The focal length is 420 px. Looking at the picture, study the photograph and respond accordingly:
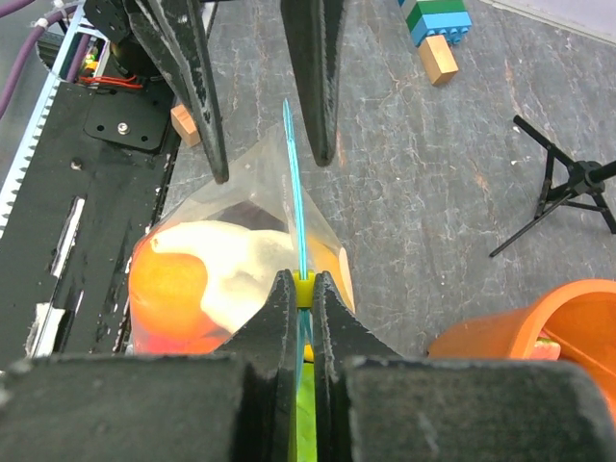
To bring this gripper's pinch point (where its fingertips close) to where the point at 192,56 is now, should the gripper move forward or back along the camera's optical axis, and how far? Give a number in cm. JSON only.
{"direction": "back", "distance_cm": 2.3}

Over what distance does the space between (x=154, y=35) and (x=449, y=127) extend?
0.403m

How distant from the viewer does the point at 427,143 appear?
1.560 feet

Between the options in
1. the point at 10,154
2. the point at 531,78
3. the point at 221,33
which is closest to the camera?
the point at 10,154

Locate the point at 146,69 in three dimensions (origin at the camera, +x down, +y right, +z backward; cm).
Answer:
(-15.1, -15.1, -39.1)

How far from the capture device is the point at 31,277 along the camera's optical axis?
1.138 feet

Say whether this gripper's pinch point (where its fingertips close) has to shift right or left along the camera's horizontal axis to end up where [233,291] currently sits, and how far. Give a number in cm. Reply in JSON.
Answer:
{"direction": "left", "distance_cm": 3.7}

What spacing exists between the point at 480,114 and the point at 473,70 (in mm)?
61

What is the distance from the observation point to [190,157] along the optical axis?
40.7 cm

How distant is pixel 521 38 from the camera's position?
1.818ft

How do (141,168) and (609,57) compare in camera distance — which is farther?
(609,57)

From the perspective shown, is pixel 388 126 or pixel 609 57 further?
pixel 609 57

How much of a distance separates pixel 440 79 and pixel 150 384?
0.522 meters

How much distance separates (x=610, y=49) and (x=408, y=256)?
0.466 metres

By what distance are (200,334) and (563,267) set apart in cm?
43.5

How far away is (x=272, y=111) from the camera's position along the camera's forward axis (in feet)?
1.448

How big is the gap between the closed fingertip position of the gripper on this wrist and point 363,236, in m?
0.284

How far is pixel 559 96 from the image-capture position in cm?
54.2

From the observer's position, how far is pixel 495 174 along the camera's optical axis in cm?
48.6

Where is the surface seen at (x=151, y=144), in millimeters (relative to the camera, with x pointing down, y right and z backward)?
(-81, -147, -393)

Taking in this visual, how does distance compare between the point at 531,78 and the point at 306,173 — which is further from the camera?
the point at 531,78

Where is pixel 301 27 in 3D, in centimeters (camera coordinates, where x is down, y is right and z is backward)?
(-7.1, -0.2, -14.4)

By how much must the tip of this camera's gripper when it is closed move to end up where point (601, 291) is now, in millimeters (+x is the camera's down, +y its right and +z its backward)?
(23, 194, -122)

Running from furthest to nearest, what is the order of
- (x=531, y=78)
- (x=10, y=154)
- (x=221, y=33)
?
(x=531, y=78)
(x=221, y=33)
(x=10, y=154)

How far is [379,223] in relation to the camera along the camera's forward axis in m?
0.436

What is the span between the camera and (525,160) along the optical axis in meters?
0.502

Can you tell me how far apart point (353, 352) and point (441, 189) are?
16.37 inches
